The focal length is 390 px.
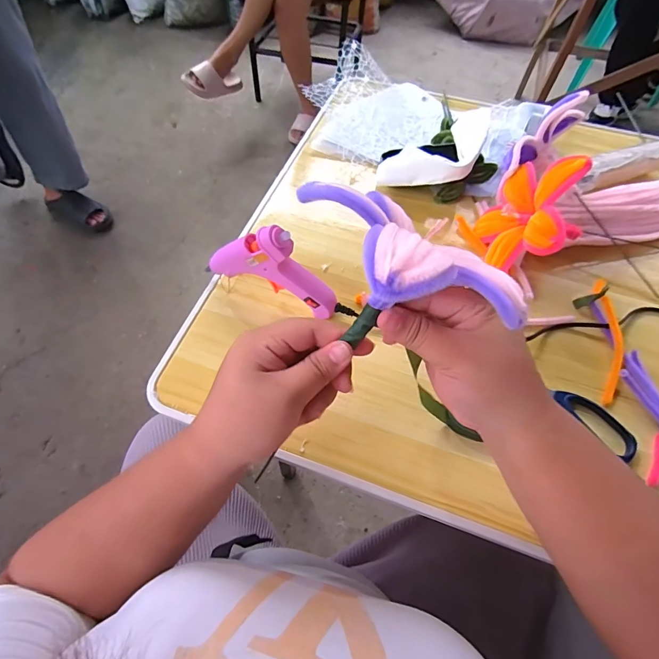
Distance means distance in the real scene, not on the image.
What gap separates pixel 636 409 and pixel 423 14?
2.554 m

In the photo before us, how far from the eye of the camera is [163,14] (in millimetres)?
2115

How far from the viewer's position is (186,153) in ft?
5.296

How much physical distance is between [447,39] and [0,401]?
2515 millimetres

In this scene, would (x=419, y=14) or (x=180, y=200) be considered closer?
(x=180, y=200)

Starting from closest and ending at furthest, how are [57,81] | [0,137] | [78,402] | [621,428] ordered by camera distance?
[621,428] < [78,402] < [0,137] < [57,81]

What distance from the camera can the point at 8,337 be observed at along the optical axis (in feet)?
3.907

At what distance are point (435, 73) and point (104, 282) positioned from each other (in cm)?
178.8

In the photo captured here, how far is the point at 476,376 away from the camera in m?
0.232

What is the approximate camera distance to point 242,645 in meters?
0.200

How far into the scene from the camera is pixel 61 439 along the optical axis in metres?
1.053

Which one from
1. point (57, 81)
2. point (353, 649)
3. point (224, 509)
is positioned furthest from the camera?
point (57, 81)

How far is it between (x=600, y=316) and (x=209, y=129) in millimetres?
1734

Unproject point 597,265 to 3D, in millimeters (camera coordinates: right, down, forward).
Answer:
(304, -71, 458)

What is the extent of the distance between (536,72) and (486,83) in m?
0.244

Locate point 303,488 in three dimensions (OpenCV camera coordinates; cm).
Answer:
(-6.8, 41.4, 99.7)

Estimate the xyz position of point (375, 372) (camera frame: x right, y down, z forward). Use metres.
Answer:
(0.042, 0.041, 0.363)

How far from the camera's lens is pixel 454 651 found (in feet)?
0.762

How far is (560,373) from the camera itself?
377 millimetres

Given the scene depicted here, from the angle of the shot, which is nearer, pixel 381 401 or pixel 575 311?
pixel 381 401

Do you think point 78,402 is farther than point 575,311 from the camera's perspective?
Yes

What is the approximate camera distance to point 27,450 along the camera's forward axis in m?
1.018

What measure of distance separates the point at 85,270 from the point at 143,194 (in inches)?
15.58
